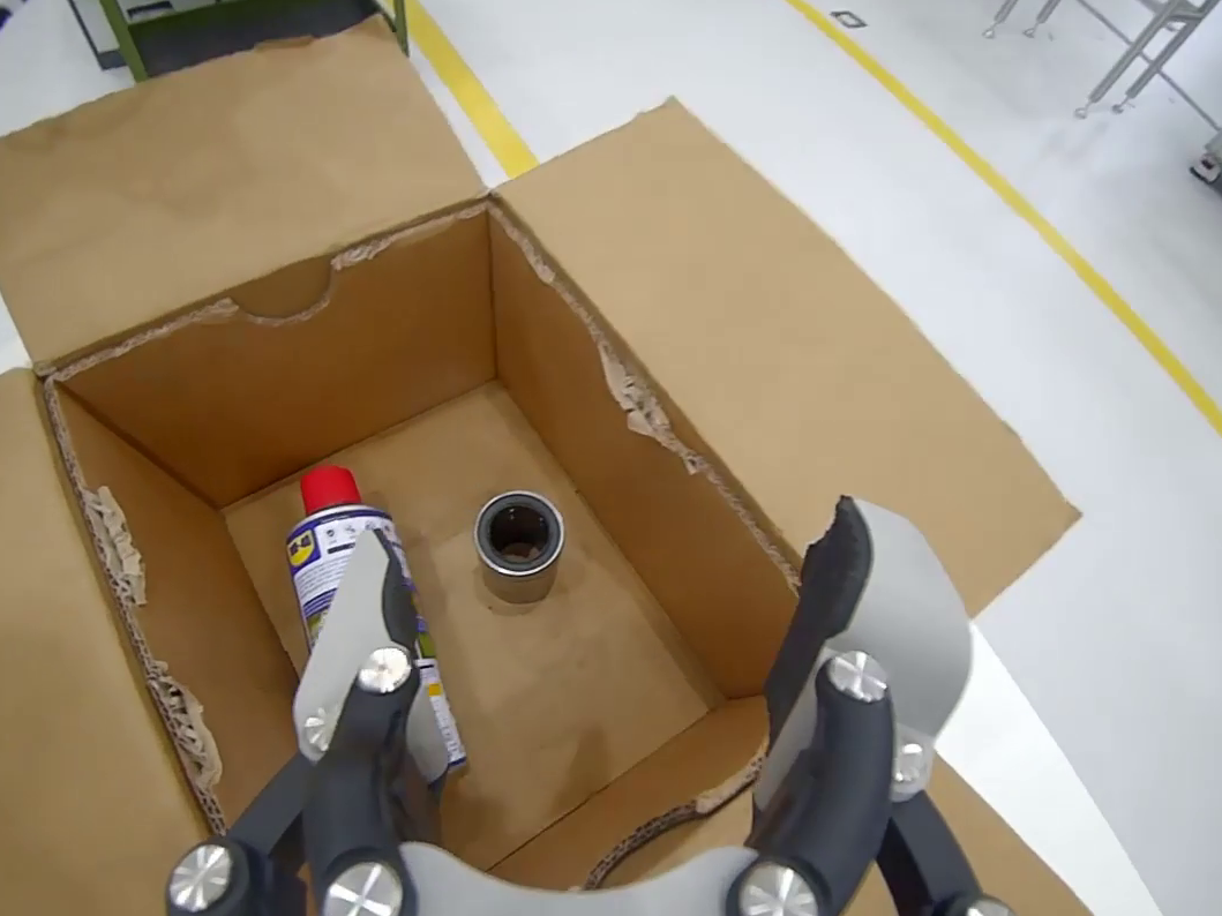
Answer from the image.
Prompt: If the picture were rotated 270 degrees clockwise, would the small metal cylinder at pixel [518, 530] appear below or above the red cap at pixel [329, 483]? Format: JSON
Response: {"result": "above"}

Prompt: Suppose the picture is spun 180°: on which side of the red cap at pixel [329, 483] does the small metal cylinder at pixel [518, 530] land, right or left? Format: JSON
Response: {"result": "left"}

